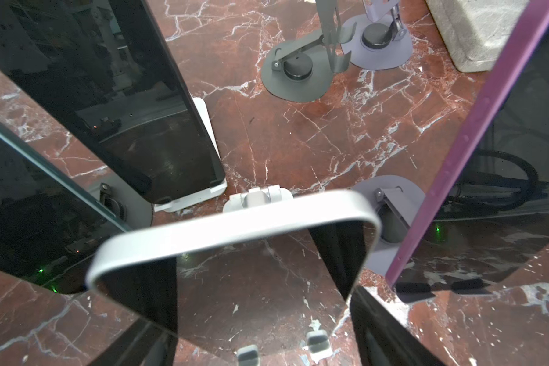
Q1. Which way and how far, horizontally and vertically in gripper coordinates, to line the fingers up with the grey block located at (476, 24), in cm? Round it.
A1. To center the grey block located at (476, 24) on the tool axis, the gripper moves 21 centimeters to the right and 13 centimeters up.

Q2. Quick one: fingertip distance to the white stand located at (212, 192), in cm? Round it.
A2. About 12 centimeters from the white stand located at (212, 192).

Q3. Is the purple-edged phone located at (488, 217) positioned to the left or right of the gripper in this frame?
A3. The purple-edged phone located at (488, 217)? right.

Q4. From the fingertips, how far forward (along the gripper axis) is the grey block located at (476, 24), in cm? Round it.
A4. Something like 19 centimeters.

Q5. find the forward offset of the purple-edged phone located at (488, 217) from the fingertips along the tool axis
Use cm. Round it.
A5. 1 centimeter along the approach axis.

